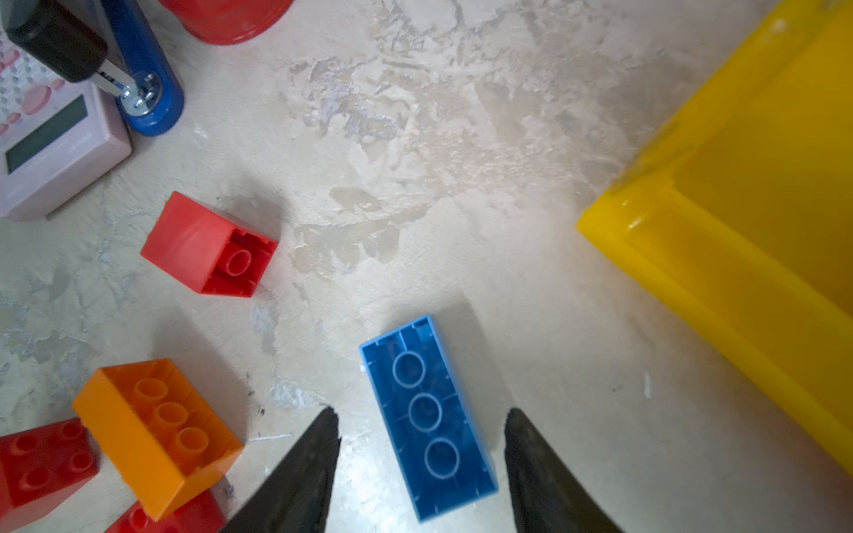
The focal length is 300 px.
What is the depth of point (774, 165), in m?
0.133
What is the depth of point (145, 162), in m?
0.187
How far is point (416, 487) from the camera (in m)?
0.117
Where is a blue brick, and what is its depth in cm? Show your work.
Pixel: (427, 414)
Edges: (387, 431), (466, 404)
Size in the image = √((466 − 387)² + (431 − 404)²) = 83 px
Real size ≈ 3.4 cm
Distance = focal length × real size / size in the image = 300 × 3.4 / 83 = 12.3 cm
